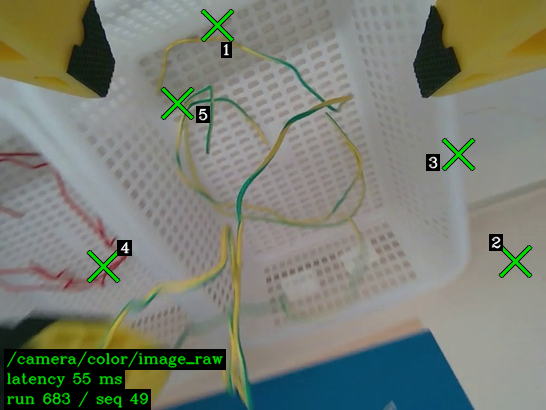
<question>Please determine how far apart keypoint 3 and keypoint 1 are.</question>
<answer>22.5 centimeters</answer>
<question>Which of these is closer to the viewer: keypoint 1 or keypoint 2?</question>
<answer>Keypoint 1</answer>
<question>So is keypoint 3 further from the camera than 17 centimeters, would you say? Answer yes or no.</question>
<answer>Yes</answer>
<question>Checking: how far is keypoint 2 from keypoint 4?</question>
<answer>48.1 centimeters</answer>
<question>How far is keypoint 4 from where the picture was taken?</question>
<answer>41.3 centimeters</answer>
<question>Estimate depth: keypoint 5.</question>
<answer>31.5 centimeters</answer>
